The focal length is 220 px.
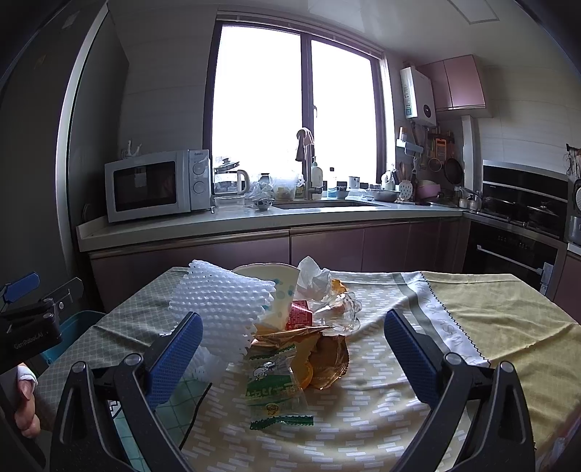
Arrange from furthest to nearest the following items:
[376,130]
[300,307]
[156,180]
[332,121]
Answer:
1. [376,130]
2. [332,121]
3. [156,180]
4. [300,307]

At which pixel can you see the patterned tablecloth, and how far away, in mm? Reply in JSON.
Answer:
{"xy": [381, 410], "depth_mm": 162}

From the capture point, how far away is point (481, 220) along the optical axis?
1.138 m

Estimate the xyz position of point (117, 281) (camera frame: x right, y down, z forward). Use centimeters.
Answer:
(-58.4, 9.9, 57.5)

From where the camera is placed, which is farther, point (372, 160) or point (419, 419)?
point (372, 160)

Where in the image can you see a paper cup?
(278,291)

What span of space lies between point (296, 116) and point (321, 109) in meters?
0.235

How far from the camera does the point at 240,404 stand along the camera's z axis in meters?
0.178

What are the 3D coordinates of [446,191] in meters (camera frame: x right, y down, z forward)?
(1.413, -0.548, 1.629)

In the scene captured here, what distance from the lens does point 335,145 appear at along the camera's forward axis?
1.533 meters

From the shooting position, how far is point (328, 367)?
21.6 cm

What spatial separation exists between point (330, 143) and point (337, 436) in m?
1.700

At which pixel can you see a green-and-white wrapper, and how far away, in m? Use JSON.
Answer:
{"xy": [274, 392], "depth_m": 0.166}

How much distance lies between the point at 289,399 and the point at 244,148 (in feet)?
4.606

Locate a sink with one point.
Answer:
(327, 205)

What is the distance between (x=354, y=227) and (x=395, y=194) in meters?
0.781

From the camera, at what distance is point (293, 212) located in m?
0.809

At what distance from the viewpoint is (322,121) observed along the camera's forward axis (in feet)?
4.699

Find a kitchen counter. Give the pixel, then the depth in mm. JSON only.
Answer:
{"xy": [254, 227], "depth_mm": 725}

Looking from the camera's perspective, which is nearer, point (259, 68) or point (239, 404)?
point (239, 404)

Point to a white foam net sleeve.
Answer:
(222,309)

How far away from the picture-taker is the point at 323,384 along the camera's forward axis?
0.630ft

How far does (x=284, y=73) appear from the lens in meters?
1.205
